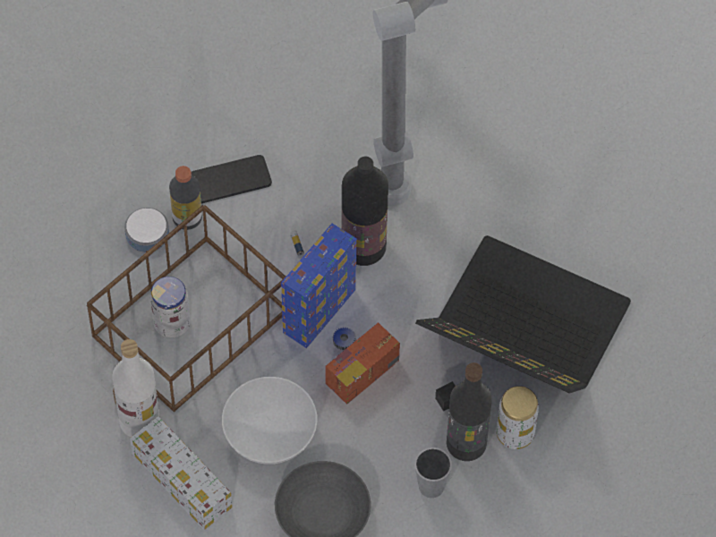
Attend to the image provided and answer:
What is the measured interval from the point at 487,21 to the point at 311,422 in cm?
99.6

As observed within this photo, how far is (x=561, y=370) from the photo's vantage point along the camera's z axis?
5088mm

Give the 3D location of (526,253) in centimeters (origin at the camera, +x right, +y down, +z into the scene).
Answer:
(32.8, -2.9, 521.1)

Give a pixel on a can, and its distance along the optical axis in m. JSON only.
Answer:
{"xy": [146, 228], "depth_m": 5.204}

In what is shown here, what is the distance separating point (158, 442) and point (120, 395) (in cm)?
12.6

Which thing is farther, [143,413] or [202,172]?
[202,172]

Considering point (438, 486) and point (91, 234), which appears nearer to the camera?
point (438, 486)

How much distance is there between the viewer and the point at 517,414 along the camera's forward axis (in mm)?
4908

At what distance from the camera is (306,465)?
4.960 m

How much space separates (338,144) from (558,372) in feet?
2.198

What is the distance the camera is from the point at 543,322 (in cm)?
513.7

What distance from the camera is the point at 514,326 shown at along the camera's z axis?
202.10 inches

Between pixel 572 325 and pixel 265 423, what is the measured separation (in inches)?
24.39

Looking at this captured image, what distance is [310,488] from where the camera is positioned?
497.1cm

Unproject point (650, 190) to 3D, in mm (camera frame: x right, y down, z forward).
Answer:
(577, -155, 5297)

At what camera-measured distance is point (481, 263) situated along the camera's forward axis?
5.200m

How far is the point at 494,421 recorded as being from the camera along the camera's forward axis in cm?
504.8

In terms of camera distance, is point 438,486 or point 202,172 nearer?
point 438,486
